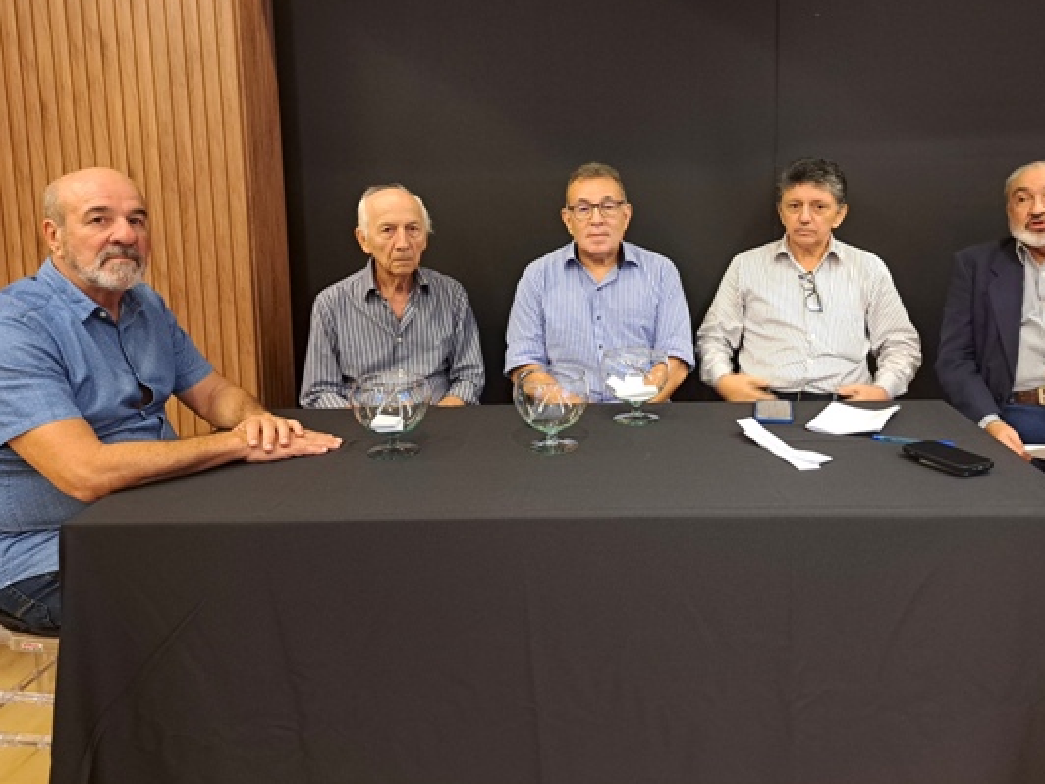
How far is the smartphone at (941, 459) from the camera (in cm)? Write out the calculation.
Edges: (905, 443), (988, 473)
Real size across the view ≈ 16.1 cm
Apparent size = √((988 - 905)² + (473 - 443)²) = 88 px
Focal length ≈ 870 px
Depth = focal length · real size / apparent size = 870 · 16.1 / 88 = 159.2 cm
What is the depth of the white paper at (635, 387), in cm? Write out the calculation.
Edges: (608, 386), (657, 386)
Real size across the view ≈ 11.0 cm
Apparent size = 657 - 608 = 49 px
Depth = focal length · real size / apparent size = 870 · 11.0 / 49 = 195.3 cm
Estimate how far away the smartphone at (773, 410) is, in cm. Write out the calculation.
Edges: (753, 412), (793, 412)
Real size across the view ≈ 8.9 cm
Apparent size = 793 - 753 = 40 px
Depth = focal length · real size / apparent size = 870 · 8.9 / 40 = 193.6 cm
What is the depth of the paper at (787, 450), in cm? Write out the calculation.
Edges: (737, 424), (821, 466)
Real size across the view ≈ 18.3 cm
Apparent size = √((821 - 737)² + (466 - 424)²) = 94 px
Depth = focal length · real size / apparent size = 870 · 18.3 / 94 = 169.4 cm
